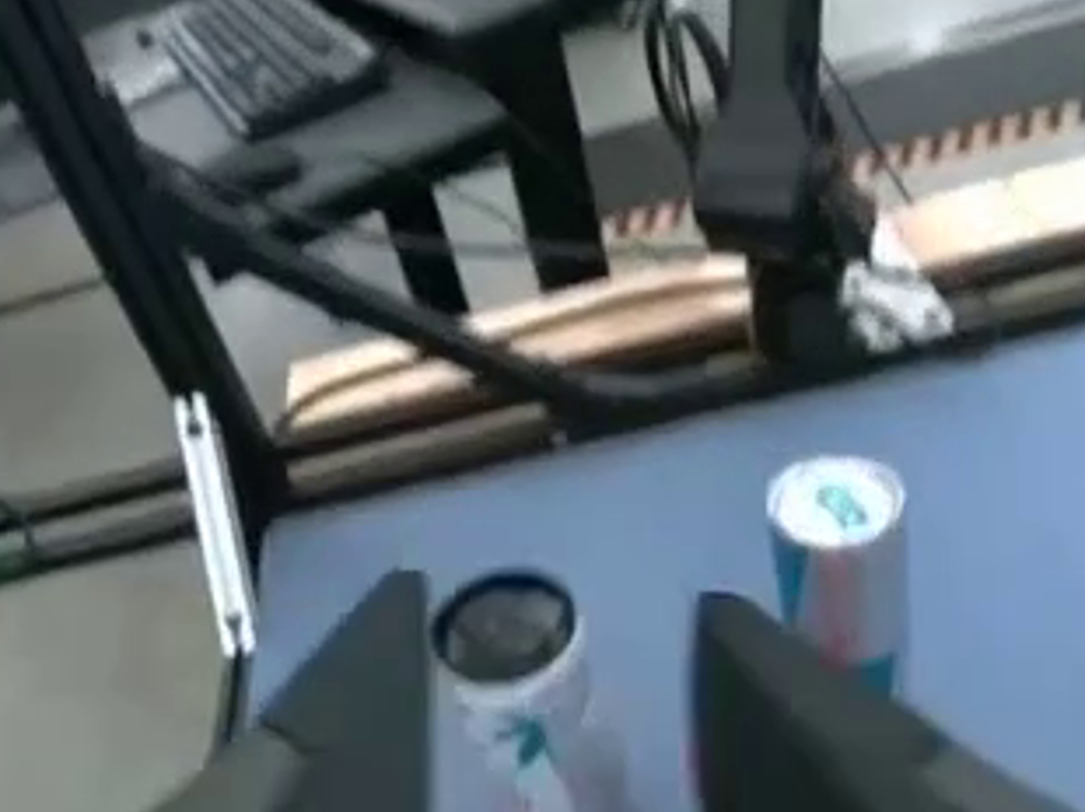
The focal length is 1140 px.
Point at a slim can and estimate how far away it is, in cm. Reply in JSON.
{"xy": [841, 495], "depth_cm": 44.7}
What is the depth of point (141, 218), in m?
0.612
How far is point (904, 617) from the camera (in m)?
0.465
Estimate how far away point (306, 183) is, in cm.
100.6
